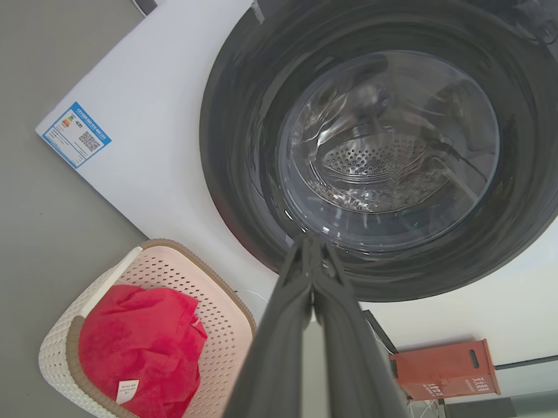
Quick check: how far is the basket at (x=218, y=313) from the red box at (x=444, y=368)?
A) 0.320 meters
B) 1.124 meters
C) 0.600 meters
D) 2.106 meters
B
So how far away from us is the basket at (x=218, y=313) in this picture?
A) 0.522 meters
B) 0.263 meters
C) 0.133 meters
A
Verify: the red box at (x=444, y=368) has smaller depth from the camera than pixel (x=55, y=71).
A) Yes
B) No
B
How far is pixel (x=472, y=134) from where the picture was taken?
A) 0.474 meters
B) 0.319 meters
B
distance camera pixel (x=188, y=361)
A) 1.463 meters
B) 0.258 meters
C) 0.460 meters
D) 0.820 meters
C
